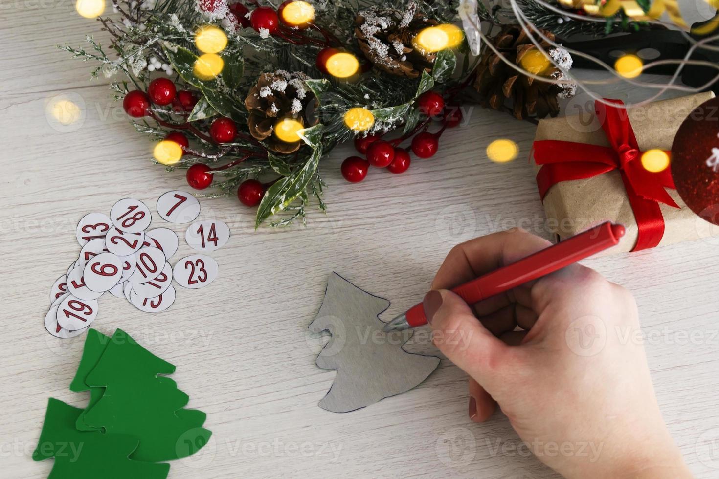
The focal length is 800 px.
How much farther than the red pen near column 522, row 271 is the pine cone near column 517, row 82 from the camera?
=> 7.0 cm.
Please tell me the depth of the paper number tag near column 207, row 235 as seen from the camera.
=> 45.9 cm.
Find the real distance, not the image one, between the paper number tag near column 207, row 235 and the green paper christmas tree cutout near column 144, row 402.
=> 9.9 cm.
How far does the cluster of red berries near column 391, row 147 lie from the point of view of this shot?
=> 45.2 cm.
